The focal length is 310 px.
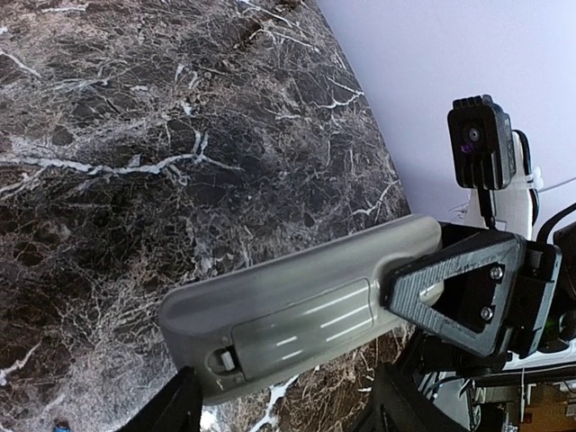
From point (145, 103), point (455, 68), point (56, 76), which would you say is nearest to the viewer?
point (56, 76)

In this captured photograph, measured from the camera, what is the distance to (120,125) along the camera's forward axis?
20.9 centimetres

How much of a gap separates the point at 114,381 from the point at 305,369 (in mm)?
137

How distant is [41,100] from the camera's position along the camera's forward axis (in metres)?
0.166

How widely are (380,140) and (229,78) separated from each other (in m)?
0.321

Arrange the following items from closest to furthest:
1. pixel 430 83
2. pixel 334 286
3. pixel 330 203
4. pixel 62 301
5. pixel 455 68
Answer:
1. pixel 334 286
2. pixel 62 301
3. pixel 330 203
4. pixel 455 68
5. pixel 430 83

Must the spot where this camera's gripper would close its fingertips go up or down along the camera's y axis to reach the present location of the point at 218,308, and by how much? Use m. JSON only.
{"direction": "up", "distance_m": 0.024}

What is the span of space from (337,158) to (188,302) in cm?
34.2

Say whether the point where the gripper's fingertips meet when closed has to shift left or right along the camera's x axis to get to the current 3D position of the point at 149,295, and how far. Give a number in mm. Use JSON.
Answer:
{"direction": "left", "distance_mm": 93}

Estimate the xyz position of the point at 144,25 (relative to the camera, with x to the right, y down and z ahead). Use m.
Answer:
(-0.132, -0.185, 0.240)

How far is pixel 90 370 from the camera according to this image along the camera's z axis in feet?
0.503

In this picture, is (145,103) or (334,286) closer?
(334,286)

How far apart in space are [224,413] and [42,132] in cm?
24.9

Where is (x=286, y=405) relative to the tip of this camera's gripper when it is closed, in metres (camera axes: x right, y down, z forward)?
(0.003, 0.119, 0.156)

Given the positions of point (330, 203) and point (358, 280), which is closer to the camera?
point (358, 280)

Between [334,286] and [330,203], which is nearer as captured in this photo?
[334,286]

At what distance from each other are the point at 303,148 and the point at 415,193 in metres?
0.360

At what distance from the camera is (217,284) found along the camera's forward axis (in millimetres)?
102

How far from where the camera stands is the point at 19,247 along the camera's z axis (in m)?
0.142

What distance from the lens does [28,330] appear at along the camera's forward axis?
13.3 cm

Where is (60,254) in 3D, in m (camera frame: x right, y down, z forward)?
(-0.139, 0.023, 0.161)

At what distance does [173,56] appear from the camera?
25.7cm

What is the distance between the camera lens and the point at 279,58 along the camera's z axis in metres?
0.375

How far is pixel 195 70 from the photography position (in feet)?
0.895

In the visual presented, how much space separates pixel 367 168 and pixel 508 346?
36.0cm

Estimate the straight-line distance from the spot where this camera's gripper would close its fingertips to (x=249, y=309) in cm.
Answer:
2.8

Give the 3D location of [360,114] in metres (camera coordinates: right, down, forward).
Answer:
(0.136, -0.174, 0.494)
